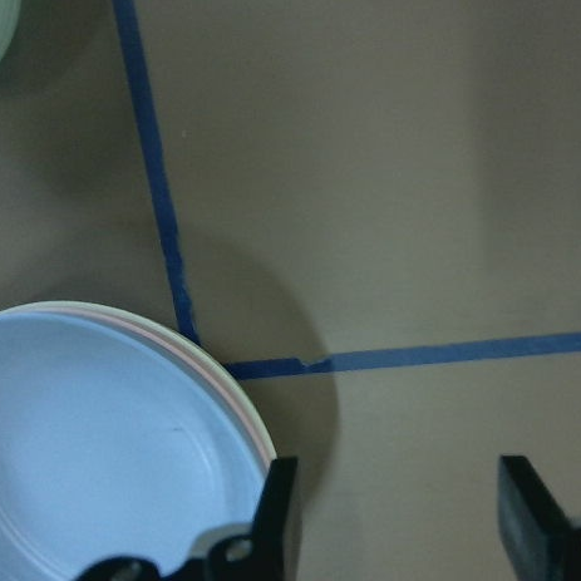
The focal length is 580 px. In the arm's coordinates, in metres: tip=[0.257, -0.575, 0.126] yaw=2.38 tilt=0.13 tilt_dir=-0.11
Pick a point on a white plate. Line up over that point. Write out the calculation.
White plate: pixel (94, 454)
Going straight down, the gripper lands at: (409, 350)
Offset right in the image ≈ -0.165 m
Offset up in the image ≈ -0.055 m
Image right, in the arm's axes = (cos(yaw), sin(yaw)) = (cos(2.38), sin(2.38)) = (-0.724, 0.690)
Image up, in the arm's axes = (-sin(yaw), cos(yaw)) = (-0.690, -0.724)
Move = offset right × image right + offset up × image up = -0.165 × (-0.724, 0.690) + (-0.055) × (-0.690, -0.724) = (0.157, -0.074) m
Target = tip + move = (0.257, -0.575) + (0.157, -0.074) = (0.414, -0.649) m
Length of the move = √(0.157² + (-0.074)²) = 0.174 m
Lined up to begin with (within 0.02 m)? 0.174 ≥ 0.02, so no
